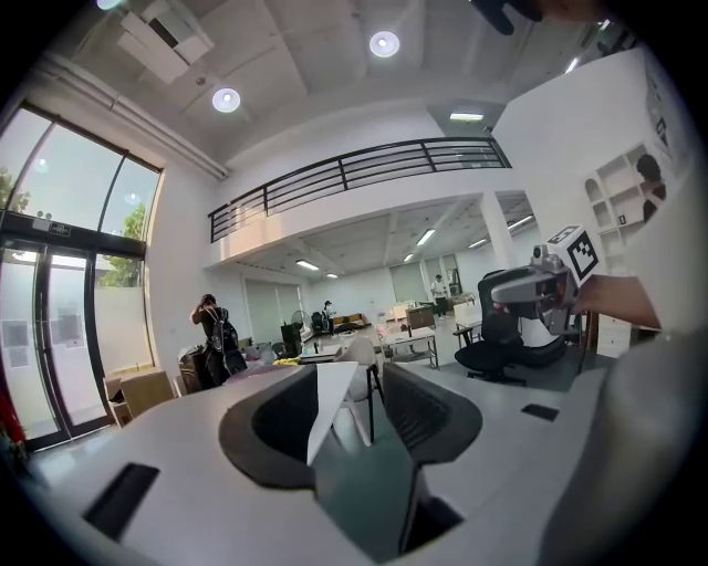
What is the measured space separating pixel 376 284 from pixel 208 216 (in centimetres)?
529.4

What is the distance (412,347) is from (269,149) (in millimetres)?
4929

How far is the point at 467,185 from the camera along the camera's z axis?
6.762ft

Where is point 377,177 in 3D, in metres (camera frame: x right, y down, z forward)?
(0.474, -1.785, 2.491)

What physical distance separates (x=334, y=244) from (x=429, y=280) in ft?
11.937

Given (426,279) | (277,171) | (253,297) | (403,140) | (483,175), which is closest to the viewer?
(483,175)

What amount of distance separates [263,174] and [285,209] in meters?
1.324

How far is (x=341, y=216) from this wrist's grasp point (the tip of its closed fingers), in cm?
250.6

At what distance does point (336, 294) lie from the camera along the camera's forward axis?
6.076m

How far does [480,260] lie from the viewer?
502.9 cm

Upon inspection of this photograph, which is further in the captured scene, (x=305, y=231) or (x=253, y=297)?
(x=253, y=297)

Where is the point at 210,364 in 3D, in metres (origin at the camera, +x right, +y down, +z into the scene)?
(-1.764, 1.026, 1.639)

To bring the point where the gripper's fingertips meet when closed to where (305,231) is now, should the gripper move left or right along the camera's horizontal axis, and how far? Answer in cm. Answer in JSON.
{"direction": "left", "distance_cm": 69.2}

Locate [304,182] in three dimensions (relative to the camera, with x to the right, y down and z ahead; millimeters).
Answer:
(-813, -1848, 2720)

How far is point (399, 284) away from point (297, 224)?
13.857 ft

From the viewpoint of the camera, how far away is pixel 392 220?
3039mm

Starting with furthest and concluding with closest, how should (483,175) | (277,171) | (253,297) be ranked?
(253,297)
(277,171)
(483,175)

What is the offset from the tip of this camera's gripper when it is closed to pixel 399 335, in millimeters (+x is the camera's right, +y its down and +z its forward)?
(785, 760, 2389)

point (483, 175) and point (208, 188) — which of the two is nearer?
point (483, 175)

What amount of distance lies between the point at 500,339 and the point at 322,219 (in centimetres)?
269.2

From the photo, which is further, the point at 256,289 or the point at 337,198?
the point at 256,289

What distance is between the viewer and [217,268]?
319.5 cm

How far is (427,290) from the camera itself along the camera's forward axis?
17.936ft

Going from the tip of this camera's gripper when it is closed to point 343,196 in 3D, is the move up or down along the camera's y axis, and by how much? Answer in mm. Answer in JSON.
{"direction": "up", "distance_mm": 1395}

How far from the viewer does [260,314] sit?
4.447 meters

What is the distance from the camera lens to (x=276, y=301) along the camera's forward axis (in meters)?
5.385

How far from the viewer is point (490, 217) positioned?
2070 millimetres
